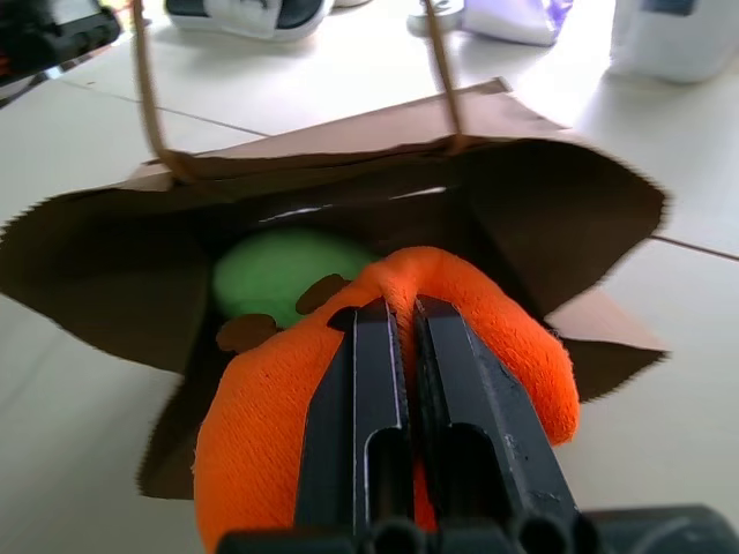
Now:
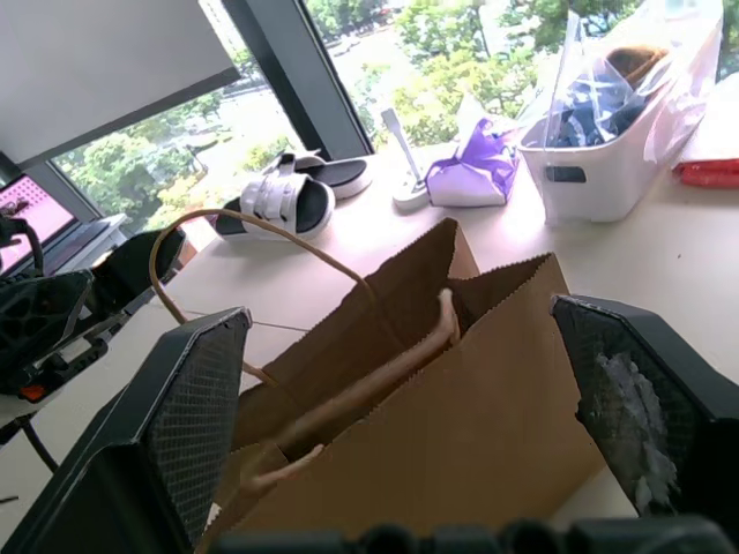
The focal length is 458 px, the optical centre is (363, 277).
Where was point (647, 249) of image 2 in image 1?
[737, 116]
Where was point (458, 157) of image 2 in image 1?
out of view
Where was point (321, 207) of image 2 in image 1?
[314, 2]
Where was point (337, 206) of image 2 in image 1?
[333, 10]
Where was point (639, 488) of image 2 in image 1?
on the gripper
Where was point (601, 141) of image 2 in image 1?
out of view
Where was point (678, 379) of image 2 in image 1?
on the gripper
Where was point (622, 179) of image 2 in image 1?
[735, 24]
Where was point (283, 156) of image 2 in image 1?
out of view
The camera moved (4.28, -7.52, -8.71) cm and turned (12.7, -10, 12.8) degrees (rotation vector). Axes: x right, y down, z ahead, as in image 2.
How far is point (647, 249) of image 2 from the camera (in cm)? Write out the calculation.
In image 1: (737, 116)
Lens distortion: small
Corrected for the turn = (737, 116) rotated by (-12.7, 10, -12.8) degrees = (814, 113)
Parallax in x = 814 - 647 = 167 px
Pixels from centre = 814 - 363 = 451 px
Depth = (focal length * move right - pixels from centre * move ahead) / parallax = (458 * 4.28 - 451 * (-8.71)) / 167 = (1960.24 - (-3928.21)) / 167 = 5888.45 / 167 = 35.3 cm
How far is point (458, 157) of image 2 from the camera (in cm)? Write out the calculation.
In image 1: out of view, so can't triangulate
Depth by eye: about 50.0 cm
